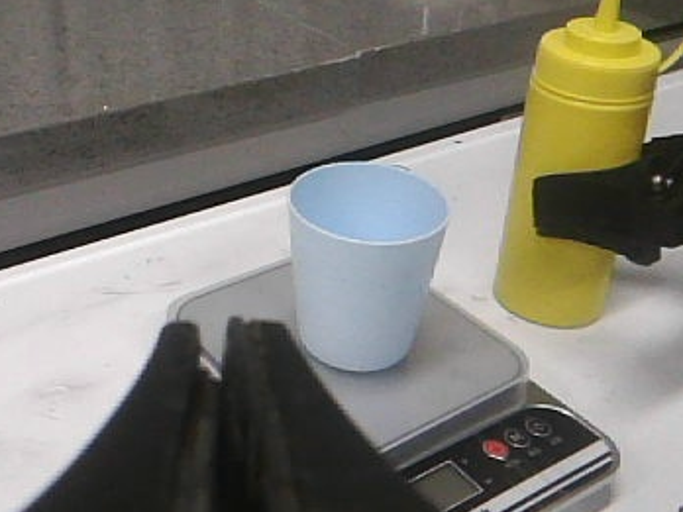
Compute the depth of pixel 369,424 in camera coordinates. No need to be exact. 18 inches
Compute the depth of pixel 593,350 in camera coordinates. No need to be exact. 23 inches
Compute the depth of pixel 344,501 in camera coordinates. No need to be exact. 3 inches
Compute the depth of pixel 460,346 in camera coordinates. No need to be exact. 20 inches
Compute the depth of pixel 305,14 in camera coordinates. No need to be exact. 30 inches
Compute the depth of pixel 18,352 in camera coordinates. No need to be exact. 21 inches
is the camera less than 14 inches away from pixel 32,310 No
